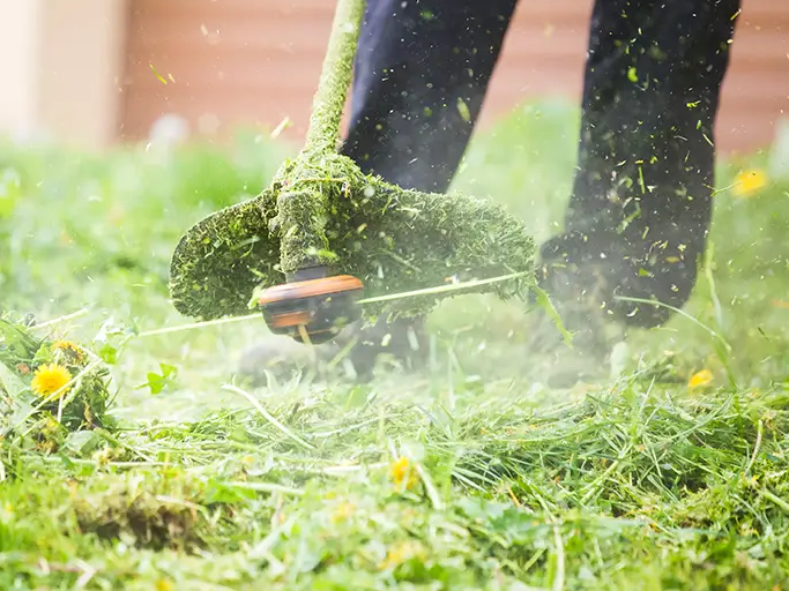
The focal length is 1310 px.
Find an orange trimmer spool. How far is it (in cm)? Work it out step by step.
Pixel: (312, 305)
Opposite edges: (262, 314), (360, 297)
Size in pixels = √((360 − 262)² + (314 − 297)²) = 99 px
Actual size ≈ 9.6 cm
Depth = focal length × actual size ÷ size in pixels = 1310 × 9.6 ÷ 99 = 127.0 cm
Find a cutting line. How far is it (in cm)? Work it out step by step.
Pixel: (363, 303)
Opposite edges: (138, 334), (526, 275)
Size in pixels = √((526 − 138)² + (334 − 275)²) = 392 px
Actual size ≈ 41.7 cm
Depth = focal length × actual size ÷ size in pixels = 1310 × 41.7 ÷ 392 = 139.4 cm
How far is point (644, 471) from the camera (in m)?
1.27
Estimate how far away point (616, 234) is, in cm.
157.8
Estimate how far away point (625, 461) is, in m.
1.27
